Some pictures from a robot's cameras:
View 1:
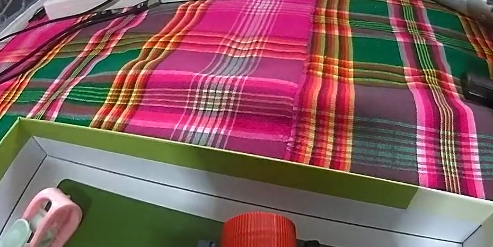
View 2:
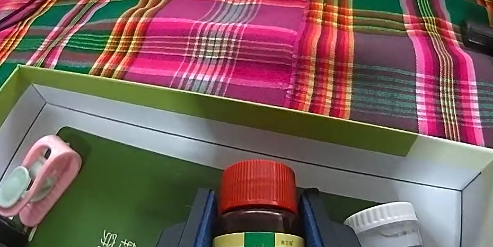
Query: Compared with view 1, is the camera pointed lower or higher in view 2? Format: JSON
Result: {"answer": "lower"}
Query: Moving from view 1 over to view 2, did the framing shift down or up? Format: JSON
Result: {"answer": "down"}
